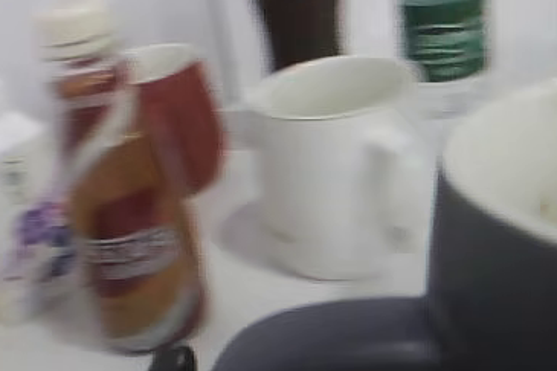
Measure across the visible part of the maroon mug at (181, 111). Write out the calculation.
Physical size ≈ 10.4 cm
Edge pixels: (157, 44), (207, 185)
Size in the image = √((207 - 157)² + (185 - 44)²) = 150 px
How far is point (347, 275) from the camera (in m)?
0.371
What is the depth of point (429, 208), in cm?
34.4
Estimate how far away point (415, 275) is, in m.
0.358
